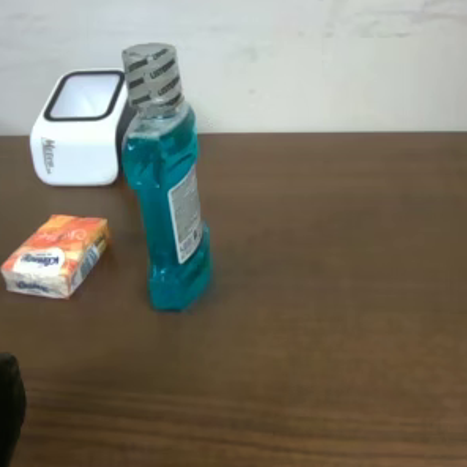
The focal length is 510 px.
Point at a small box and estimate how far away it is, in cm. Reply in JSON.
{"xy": [46, 267], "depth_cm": 37.5}
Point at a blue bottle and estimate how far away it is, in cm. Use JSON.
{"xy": [163, 145], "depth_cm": 29.7}
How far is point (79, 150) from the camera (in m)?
0.510
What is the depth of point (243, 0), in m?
0.568
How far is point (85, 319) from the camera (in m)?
0.358
